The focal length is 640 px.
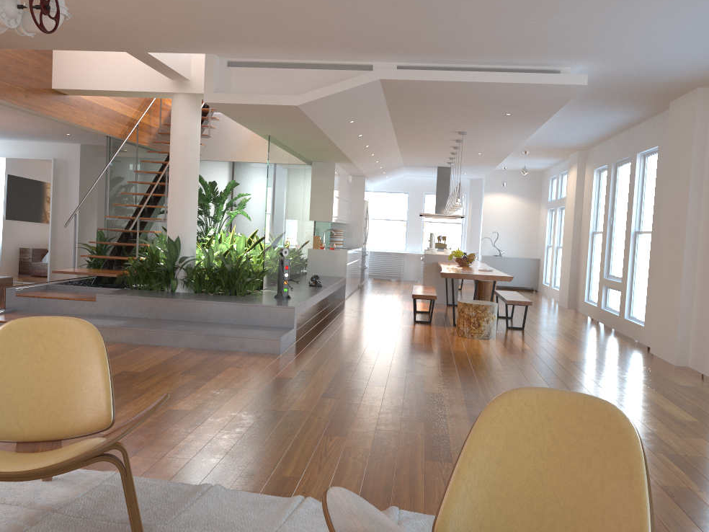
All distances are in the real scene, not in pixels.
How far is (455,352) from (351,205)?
23.4 ft

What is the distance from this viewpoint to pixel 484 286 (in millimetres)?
10444

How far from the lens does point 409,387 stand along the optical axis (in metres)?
4.85

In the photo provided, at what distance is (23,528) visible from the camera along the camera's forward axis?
2356 millimetres

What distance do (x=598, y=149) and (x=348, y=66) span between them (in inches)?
224

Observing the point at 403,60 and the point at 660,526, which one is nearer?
the point at 660,526

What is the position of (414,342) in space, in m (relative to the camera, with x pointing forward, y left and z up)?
(6.83, -0.64, -0.82)

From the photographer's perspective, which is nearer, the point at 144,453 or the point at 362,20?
the point at 144,453

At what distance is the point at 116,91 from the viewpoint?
282 inches

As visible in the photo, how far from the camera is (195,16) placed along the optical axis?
4817 millimetres

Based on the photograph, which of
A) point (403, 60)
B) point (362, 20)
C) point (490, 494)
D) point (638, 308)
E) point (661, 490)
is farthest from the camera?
point (638, 308)

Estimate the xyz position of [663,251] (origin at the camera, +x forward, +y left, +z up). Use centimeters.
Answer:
(676, -328, 15)

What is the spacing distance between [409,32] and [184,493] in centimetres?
371

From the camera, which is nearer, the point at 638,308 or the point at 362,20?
the point at 362,20

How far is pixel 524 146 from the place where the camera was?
35.1 feet

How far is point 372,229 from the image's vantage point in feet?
51.9

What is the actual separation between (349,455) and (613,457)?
1.84 m

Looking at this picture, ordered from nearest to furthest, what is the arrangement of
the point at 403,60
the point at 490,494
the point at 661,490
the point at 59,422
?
the point at 490,494, the point at 59,422, the point at 661,490, the point at 403,60

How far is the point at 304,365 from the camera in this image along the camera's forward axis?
5.42 metres

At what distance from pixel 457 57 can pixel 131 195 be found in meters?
5.88

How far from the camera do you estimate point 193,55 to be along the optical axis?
701 centimetres

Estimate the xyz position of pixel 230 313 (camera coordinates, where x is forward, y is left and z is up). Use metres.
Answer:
(6.48, 1.25, -0.48)

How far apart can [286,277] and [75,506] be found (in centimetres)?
462
